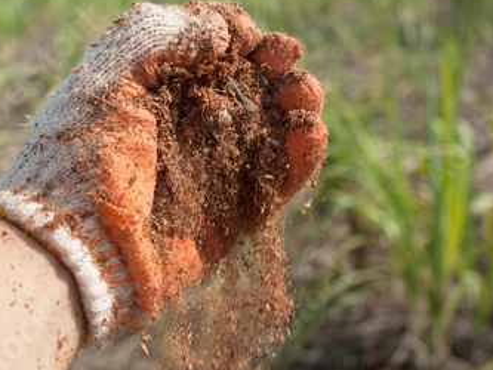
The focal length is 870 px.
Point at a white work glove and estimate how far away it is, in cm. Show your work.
Position in the image: (119, 159)
Edges: (65, 265), (237, 8)
Span in pixels = √((237 - 65)² + (265 - 8)²) = 309 px
True span ≈ 12.7 cm
Depth = focal length × true span / span in pixels = 870 × 12.7 / 309 = 35.8 cm
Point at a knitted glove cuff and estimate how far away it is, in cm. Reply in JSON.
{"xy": [70, 256], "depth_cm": 33.4}
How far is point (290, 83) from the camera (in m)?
0.40
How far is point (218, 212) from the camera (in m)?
0.40
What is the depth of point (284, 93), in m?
0.40
